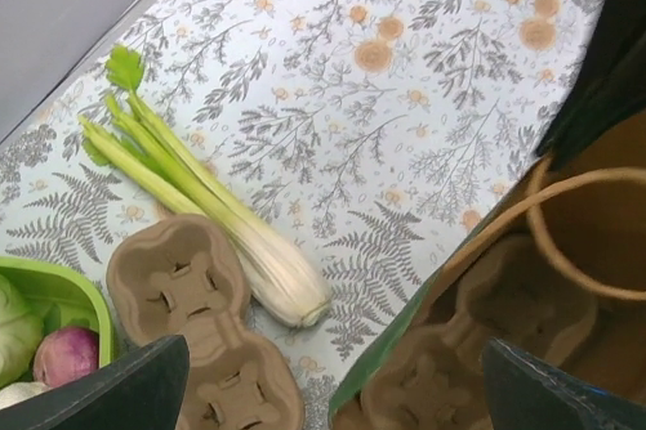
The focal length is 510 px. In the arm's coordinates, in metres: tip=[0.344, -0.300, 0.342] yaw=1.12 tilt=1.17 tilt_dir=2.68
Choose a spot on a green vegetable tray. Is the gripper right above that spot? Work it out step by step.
Green vegetable tray: at (61, 296)
Going straight down, the gripper lands at: (329, 411)
Gap right in the picture ~ -0.234 m
Gap up in the picture ~ 0.093 m
Picture right, in the arm's axes = (cos(yaw), sin(yaw)) = (cos(1.12), sin(1.12)) = (0.436, 0.900)
Picture up, in the arm's axes = (-sin(yaw), cos(yaw)) = (-0.900, 0.436)
Move = gap right * picture right + gap up * picture up = -0.234 * (0.436, 0.900) + 0.093 * (-0.900, 0.436) = (-0.186, -0.170) m
New position = tip + move = (0.344, -0.300) + (-0.186, -0.170) = (0.158, -0.470) m
Length of the move = sqrt((-0.186)**2 + (-0.170)**2) = 0.252 m
Lined up (within 0.02 m)? 0.252 >= 0.02, so no
